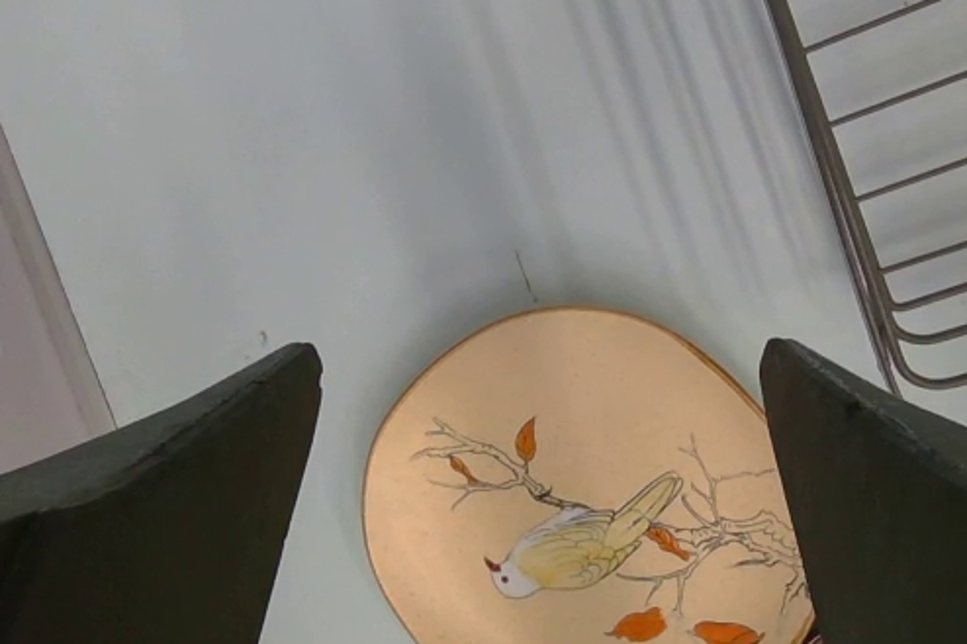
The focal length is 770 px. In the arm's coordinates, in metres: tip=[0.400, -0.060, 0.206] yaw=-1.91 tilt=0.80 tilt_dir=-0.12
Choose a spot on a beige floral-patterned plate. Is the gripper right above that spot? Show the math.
Beige floral-patterned plate: at (582, 545)
Where the gripper would land: (639, 265)
Offset right in the image ≈ -0.025 m
Offset up in the image ≈ -0.131 m
Image right, in the arm's axes = (cos(yaw), sin(yaw)) = (cos(-1.91), sin(-1.91)) = (-0.333, -0.943)
Image up, in the arm's axes = (-sin(yaw), cos(yaw)) = (0.943, -0.333)
Move = offset right × image right + offset up × image up = -0.025 × (-0.333, -0.943) + (-0.131) × (0.943, -0.333) = (-0.115, 0.067) m
New position = tip + move = (0.400, -0.060) + (-0.115, 0.067) = (0.285, 0.007) m
Distance to move = √((-0.115)² + 0.067²) = 0.133 m
Lined up (within 0.02 m)? 0.133 ≥ 0.02, so no
